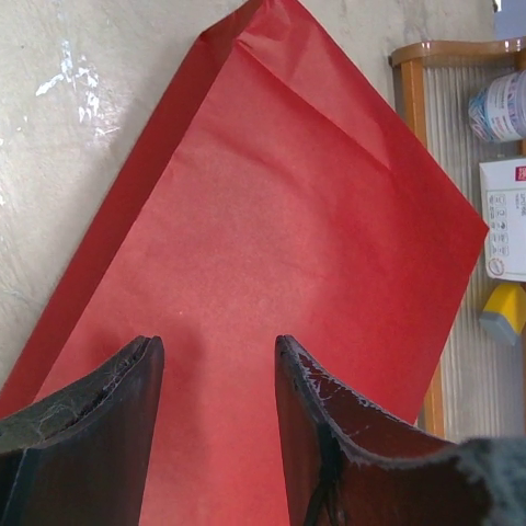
**Question:** Tell me the sideways distance I'd have to cover to line up with the red paper bag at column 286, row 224. A rough figure will do.
**Answer:** Right: 31 mm

**Question:** How much distance separates the camera from the red paper bag? A rough figure will do.
**Answer:** 244 mm

